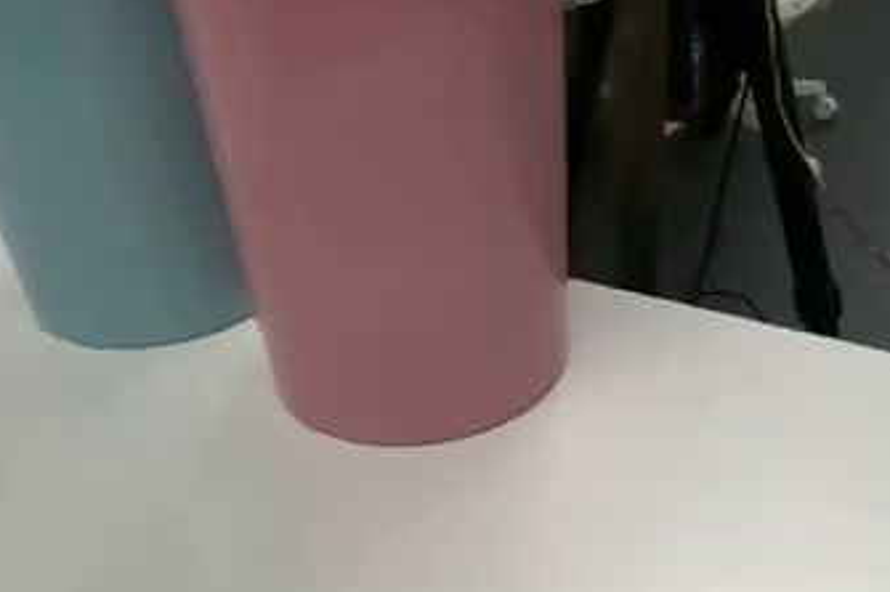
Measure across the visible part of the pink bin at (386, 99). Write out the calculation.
Physical size ≈ 14.1 cm
Edges: (216, 151), (561, 151)
Size in pixels = 561 - 216 = 345 px
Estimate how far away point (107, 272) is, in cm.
51.6
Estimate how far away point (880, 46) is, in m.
3.260
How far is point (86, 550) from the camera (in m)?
0.426
